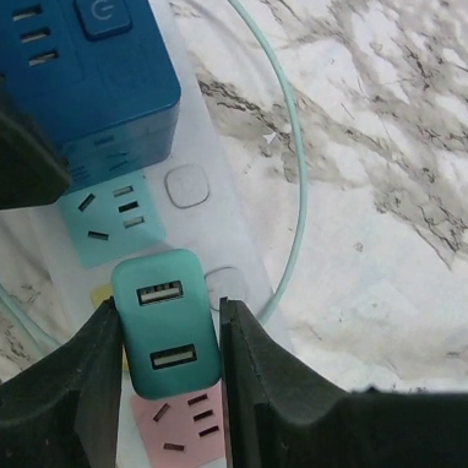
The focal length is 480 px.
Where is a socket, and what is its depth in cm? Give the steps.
Location: (112, 217)
Edges: (70, 234), (153, 205)
Apparent size = sqrt((153 - 70)**2 + (234 - 205)**2) = 88 px
Real size ~ 3.7 cm
Depth = focal length * real size / apparent size = 480 * 3.7 / 88 = 20.2 cm
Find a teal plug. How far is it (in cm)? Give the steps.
Location: (161, 293)
Edges: (152, 256), (181, 392)
Apparent size = sqrt((181 - 152)**2 + (392 - 256)**2) = 139 px
Real size ~ 3.9 cm
Depth = focal length * real size / apparent size = 480 * 3.9 / 139 = 13.5 cm
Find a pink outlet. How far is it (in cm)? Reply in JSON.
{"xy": [181, 428], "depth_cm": 20.6}
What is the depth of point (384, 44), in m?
0.231
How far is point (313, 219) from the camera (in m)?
0.222
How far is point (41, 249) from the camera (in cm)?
20.7
